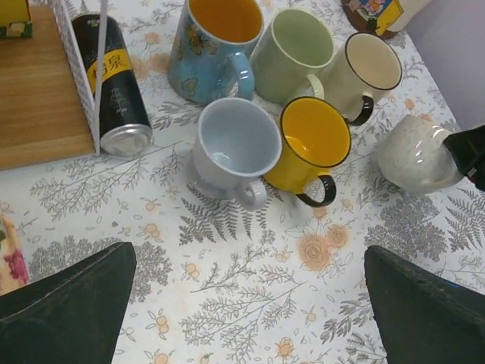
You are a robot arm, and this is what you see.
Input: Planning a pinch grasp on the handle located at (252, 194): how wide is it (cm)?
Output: 2.7 cm
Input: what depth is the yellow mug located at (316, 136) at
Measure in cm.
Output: 48.1 cm
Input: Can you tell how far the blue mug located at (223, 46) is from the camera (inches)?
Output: 15.4 in
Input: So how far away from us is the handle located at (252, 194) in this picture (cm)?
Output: 37.9 cm
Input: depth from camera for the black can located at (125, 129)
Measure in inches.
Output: 15.1 in
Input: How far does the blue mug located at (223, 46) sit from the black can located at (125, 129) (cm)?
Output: 12.7 cm
